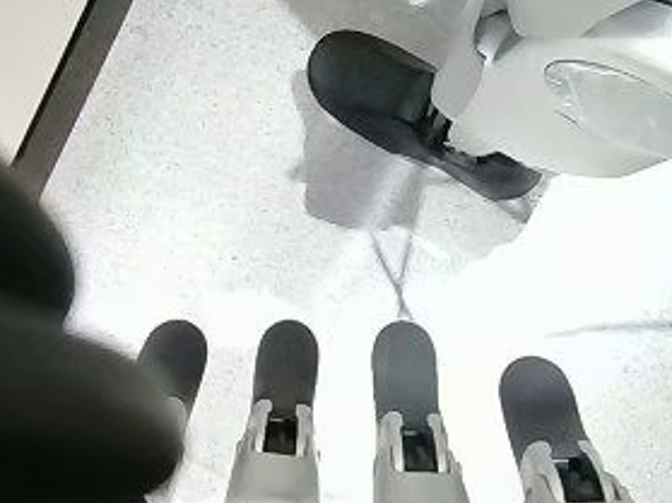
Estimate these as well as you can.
(1) What depth would a depth sensor at the camera report for the spot at (254, 140) (centimetres)? Reply in plain English.
Solution: I'd estimate 53.1 cm.
(2) how far away is the spot at (249, 6) from the camera in this shot
[centimetres] Reply in plain English.
Solution: Looks like 53.5 cm.
(3) For this image, is the spot at (519, 181) less than 100 cm away from the camera? Write 1 for yes and 0 for no.
Solution: 1
(4) how far the spot at (567, 475) from the spot at (184, 200)
[centimetres] Reply in plain English.
Solution: Roughly 45.6 cm in a straight line.
